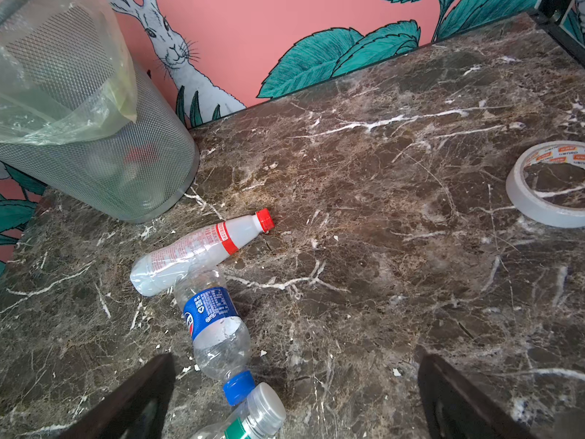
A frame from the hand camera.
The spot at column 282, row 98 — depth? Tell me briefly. Estimated at 0.519 meters.
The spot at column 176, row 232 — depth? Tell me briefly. Estimated at 0.435 meters.
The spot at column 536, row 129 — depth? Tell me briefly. Estimated at 0.316 meters.
